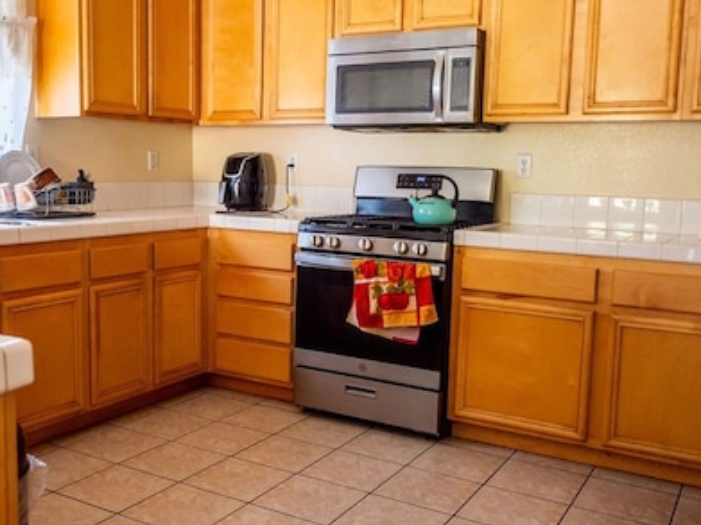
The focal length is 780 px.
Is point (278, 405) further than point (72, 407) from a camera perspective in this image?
Yes

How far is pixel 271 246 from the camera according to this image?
365cm

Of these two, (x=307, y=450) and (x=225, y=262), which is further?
(x=225, y=262)

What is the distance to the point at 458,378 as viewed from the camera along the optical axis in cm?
327

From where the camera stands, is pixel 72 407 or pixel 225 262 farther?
pixel 225 262

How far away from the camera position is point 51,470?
279cm

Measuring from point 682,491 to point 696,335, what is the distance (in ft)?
1.89

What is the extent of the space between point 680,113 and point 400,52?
46.7 inches

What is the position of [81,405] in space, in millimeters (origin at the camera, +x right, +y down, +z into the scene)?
(-1121, 598, 3173)

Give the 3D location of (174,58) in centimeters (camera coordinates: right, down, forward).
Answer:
(-92, -107, 400)

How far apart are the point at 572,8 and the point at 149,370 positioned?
2.41 meters

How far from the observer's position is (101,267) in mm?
3225

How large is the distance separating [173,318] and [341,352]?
835 millimetres

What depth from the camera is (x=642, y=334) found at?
116 inches

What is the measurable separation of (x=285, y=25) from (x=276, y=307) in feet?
4.69

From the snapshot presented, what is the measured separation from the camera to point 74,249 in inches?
122

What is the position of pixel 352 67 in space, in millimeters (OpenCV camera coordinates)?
(5, -916, 3653)

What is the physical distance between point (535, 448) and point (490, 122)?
1.41m

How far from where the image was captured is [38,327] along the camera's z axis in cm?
296

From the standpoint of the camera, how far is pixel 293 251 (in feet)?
11.8

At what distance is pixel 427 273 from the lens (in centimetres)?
321
